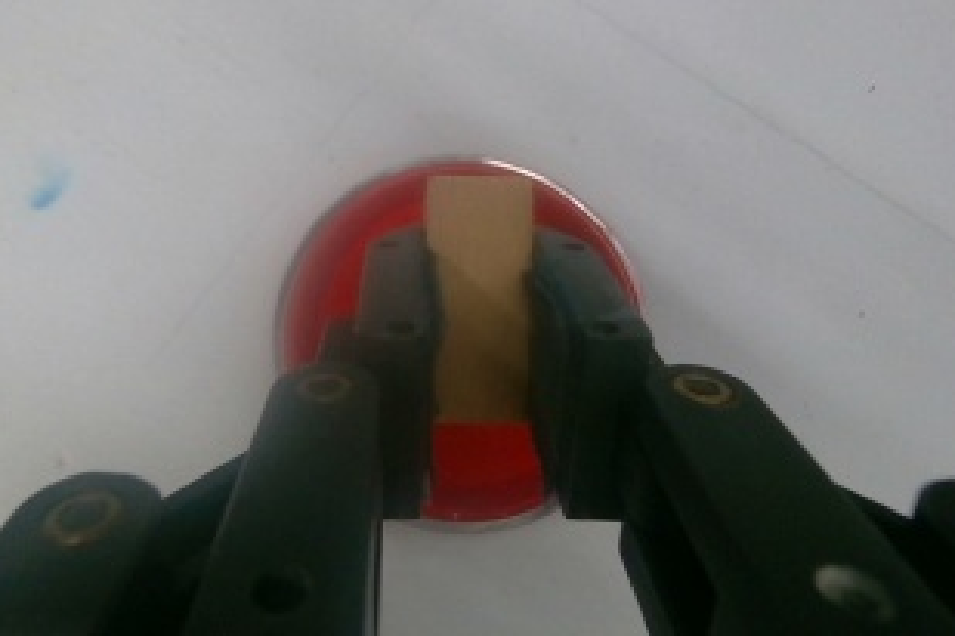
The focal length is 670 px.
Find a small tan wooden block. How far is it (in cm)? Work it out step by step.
Pixel: (477, 205)
Edges: (479, 177), (479, 421)
Size in the image = 421 − 177 = 244 px
True size ≈ 3.6 cm
Depth = focal length × true size / size in the image = 670 × 3.6 / 244 = 9.9 cm
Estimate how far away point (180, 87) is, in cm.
16.6
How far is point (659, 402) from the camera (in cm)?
7.0
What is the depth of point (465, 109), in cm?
16.8
